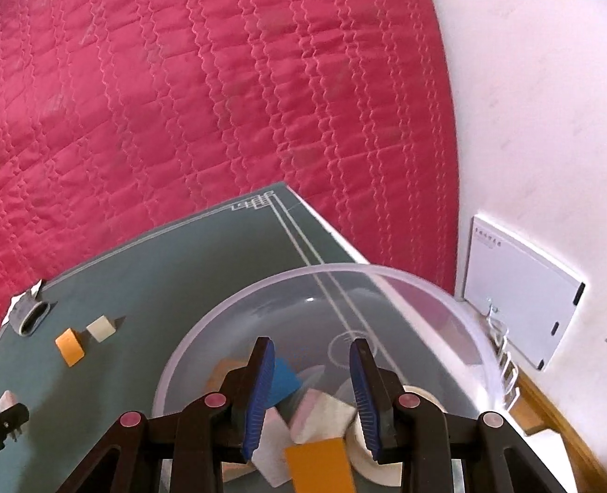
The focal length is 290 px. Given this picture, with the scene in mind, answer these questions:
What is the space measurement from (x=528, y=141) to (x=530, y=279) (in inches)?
13.64

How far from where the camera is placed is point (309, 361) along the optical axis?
0.205m

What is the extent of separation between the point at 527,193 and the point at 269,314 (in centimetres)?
67.0

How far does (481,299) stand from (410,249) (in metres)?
0.319

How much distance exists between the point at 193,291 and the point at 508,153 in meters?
0.732

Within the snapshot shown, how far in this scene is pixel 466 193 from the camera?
74.1cm

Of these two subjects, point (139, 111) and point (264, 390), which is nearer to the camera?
point (264, 390)

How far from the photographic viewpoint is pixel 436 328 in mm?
198

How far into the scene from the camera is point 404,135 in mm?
628

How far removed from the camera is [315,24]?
0.468 metres

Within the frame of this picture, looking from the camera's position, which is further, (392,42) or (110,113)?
(392,42)

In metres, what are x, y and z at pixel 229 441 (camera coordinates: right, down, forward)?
(-0.020, 0.051, 0.061)

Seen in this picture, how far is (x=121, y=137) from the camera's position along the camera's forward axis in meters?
0.456

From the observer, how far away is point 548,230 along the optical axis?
497 mm

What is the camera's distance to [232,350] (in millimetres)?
221

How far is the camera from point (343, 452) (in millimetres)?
111

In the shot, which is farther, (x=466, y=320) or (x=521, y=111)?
(x=521, y=111)

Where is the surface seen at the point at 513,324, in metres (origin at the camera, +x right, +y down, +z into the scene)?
(0.616, 0.216, 0.654)

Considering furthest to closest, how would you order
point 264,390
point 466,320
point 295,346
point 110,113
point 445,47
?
point 445,47 > point 110,113 > point 295,346 > point 466,320 > point 264,390

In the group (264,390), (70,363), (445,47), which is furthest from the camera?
(445,47)

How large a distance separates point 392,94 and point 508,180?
0.361 meters

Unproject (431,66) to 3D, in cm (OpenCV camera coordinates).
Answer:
(31.8, -46.6, 56.9)

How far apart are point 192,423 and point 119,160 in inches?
22.93
